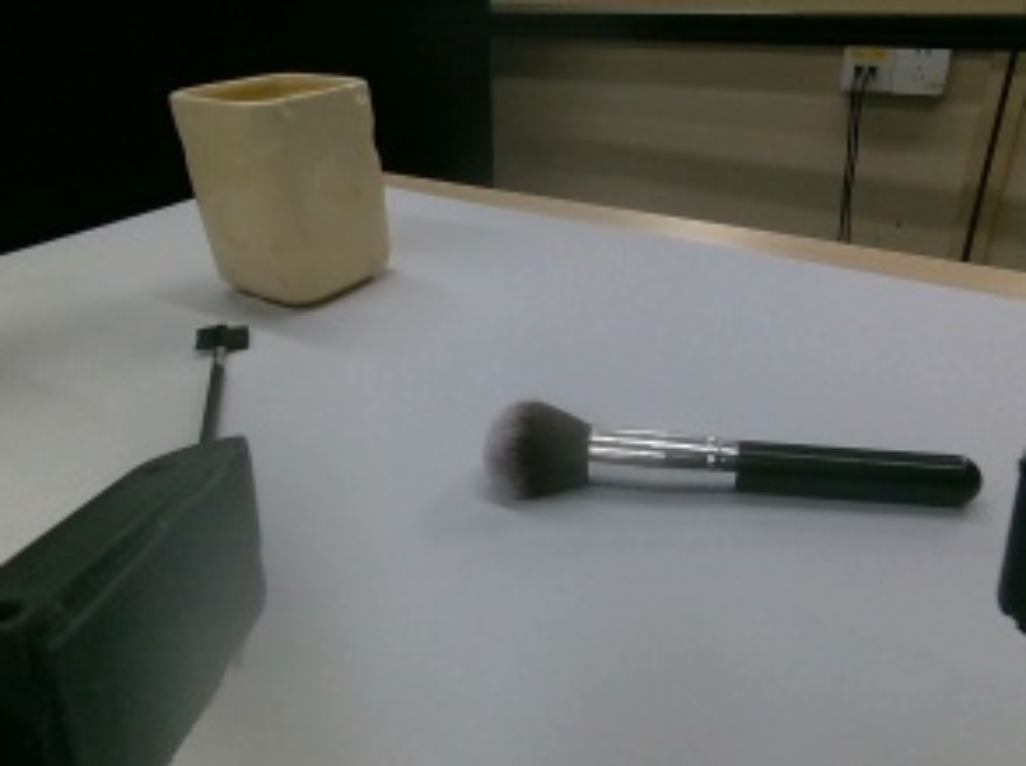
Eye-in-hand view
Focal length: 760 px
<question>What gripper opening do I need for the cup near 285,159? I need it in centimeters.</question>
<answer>roughly 10.0cm</answer>
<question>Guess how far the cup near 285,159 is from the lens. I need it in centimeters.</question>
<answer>I'd estimate 37.4cm.</answer>
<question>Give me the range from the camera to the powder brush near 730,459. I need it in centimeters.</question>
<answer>It's 25.6cm away.</answer>
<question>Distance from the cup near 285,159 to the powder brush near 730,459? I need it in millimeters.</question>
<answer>266mm</answer>
